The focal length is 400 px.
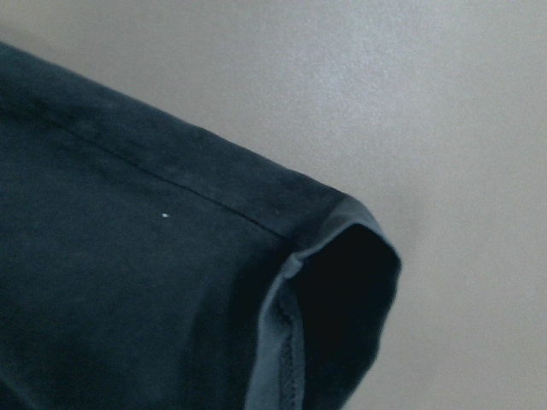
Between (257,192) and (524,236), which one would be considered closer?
(257,192)

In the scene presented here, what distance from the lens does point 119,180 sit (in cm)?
16.2

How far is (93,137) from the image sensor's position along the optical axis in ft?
0.515

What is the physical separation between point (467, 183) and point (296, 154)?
3.45 inches

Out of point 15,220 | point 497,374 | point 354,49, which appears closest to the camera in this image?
point 15,220

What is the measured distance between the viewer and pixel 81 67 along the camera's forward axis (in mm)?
159

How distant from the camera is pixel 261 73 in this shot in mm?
173

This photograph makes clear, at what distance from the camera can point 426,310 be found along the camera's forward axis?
19.2 centimetres

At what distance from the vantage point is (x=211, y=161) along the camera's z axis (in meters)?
0.167

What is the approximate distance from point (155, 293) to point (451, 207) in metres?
0.144

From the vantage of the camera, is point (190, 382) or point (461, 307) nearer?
point (190, 382)

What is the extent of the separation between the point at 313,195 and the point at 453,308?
3.66 inches

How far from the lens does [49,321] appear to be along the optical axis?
0.160 m

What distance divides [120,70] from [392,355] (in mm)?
177

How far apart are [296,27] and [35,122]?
115 mm

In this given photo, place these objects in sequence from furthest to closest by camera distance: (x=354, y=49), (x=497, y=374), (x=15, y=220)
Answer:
(x=497, y=374), (x=354, y=49), (x=15, y=220)

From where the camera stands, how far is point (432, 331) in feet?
0.634

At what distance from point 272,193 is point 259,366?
75mm

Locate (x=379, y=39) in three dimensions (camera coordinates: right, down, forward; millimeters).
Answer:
(49, -76, 183)

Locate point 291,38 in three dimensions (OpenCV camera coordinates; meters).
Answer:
(0.007, -0.073, 0.175)

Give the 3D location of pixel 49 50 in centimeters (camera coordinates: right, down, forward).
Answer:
(-8.9, -6.1, 15.6)

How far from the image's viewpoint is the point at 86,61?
0.159 metres
